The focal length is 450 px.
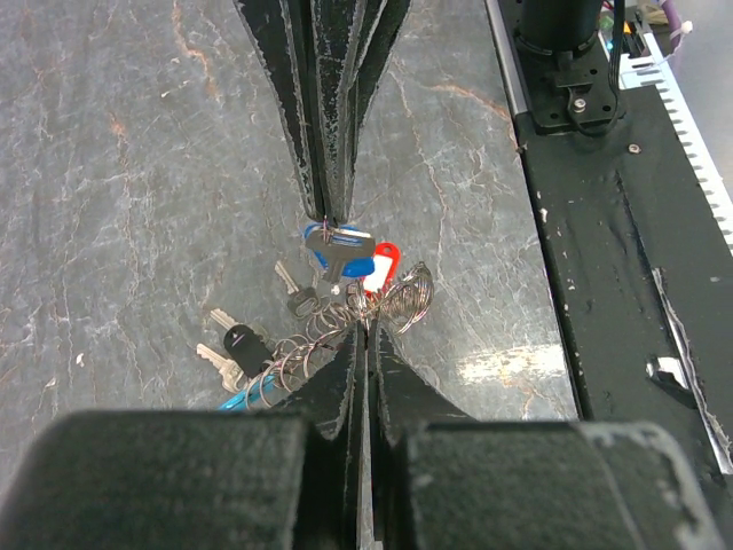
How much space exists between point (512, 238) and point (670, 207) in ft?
0.364

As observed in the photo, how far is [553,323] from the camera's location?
0.296 meters

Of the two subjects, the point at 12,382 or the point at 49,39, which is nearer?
the point at 12,382

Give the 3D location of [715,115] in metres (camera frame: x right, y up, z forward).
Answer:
(0.263, 0.124, 0.341)

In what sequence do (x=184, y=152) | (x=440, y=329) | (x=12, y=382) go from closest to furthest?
(x=440, y=329) → (x=12, y=382) → (x=184, y=152)

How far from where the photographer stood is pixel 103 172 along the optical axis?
0.413 m

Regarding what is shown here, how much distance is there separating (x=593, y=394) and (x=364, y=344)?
21.1 cm

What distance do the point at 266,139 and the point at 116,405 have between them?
0.246 meters

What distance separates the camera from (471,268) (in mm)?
321

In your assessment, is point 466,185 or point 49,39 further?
point 49,39

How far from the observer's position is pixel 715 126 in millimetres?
337

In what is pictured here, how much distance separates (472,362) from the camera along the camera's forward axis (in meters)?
0.294

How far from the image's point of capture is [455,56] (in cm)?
40.7

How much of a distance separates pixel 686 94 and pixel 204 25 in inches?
18.36

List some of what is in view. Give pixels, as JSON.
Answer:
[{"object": "tiny silver key", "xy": [340, 245]}]

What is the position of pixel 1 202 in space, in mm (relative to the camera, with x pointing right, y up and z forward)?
(-348, 70, 417)

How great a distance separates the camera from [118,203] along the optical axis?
0.395 meters

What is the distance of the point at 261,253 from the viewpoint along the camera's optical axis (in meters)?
0.351
